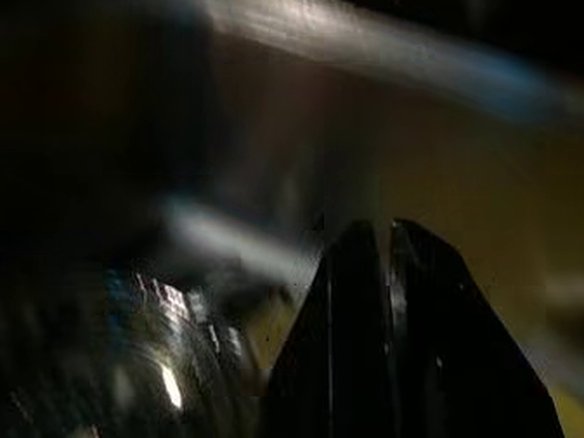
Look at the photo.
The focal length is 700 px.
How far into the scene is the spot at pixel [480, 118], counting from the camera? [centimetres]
Approximately 38.7 cm.
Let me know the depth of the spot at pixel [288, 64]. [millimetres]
Estimated at 421 mm.
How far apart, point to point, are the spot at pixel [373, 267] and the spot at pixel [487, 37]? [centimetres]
34.7 cm
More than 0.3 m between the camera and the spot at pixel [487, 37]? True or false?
true
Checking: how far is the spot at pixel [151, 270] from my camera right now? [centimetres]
It's roughly 49.0 cm from the lens.
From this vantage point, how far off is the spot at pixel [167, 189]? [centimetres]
49.6 cm from the camera.
